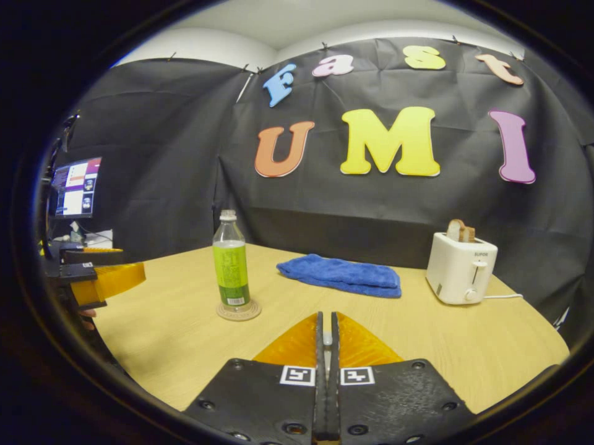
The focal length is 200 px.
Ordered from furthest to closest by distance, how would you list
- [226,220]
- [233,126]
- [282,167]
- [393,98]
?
[233,126] → [282,167] → [393,98] → [226,220]

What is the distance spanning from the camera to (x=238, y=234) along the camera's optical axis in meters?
0.350

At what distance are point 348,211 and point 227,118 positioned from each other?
99.3 cm

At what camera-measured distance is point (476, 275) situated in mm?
275

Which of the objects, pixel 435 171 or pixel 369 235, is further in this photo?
pixel 369 235

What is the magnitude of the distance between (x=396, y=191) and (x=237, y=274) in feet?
1.808

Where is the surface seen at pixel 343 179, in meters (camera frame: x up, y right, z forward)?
(0.181, 0.166, 0.696)

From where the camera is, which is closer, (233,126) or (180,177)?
(180,177)

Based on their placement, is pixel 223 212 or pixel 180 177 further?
pixel 180 177

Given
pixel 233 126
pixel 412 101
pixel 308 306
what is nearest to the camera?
pixel 308 306

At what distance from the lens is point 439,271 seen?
0.391 metres

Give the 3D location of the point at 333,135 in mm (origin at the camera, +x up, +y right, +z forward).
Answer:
(404, 132, 714)

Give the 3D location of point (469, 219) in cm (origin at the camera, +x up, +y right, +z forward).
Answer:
(1.7, 53.5, 44.1)

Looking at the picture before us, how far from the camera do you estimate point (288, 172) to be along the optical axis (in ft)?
2.702

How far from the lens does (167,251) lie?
80.2 centimetres

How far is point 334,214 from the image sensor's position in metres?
0.711

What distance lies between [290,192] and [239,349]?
68.4cm

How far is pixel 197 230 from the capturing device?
968 millimetres

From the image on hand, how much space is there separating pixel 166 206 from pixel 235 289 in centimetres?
74.2

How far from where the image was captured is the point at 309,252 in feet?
2.567

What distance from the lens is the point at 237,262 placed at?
1.108 ft

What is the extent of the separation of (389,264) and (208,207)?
3.124 feet

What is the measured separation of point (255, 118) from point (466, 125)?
101.3 centimetres
